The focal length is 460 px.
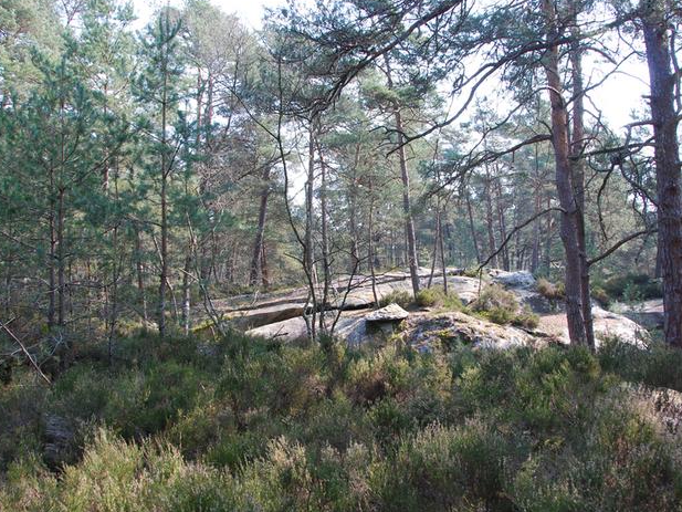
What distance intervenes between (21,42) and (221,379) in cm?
1633

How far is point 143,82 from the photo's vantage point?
8.93m

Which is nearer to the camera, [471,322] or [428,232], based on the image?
[471,322]

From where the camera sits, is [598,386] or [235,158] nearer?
[598,386]

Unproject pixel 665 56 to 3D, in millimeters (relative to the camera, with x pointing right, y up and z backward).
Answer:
(4153, 2543, -5653)

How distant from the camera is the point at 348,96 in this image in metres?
14.0

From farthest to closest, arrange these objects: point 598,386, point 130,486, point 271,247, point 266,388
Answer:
point 271,247, point 266,388, point 598,386, point 130,486

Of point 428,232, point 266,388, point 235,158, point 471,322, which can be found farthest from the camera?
point 428,232

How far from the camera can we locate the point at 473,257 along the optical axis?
5283cm

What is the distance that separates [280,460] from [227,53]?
16.8 m

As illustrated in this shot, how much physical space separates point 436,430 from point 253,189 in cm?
1664

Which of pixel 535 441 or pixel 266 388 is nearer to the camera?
pixel 535 441

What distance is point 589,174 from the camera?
418 inches

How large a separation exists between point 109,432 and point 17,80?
12.9 metres

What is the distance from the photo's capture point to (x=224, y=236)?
18954mm

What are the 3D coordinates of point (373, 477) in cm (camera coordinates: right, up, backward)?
(19, -132, -269)

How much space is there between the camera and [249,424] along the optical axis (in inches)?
178

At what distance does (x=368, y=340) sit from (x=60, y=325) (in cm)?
658

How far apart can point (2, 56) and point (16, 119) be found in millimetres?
5744

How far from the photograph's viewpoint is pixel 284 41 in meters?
5.61

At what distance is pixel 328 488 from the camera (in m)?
2.72

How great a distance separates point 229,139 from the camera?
1668 centimetres

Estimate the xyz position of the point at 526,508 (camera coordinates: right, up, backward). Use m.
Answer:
(0.91, -1.23, -2.17)
